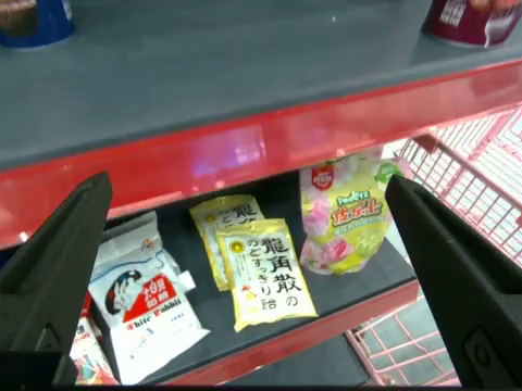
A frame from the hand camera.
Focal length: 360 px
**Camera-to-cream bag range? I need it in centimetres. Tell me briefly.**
I'd estimate 57.9 centimetres.

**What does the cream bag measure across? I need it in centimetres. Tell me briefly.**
roughly 12.0 centimetres

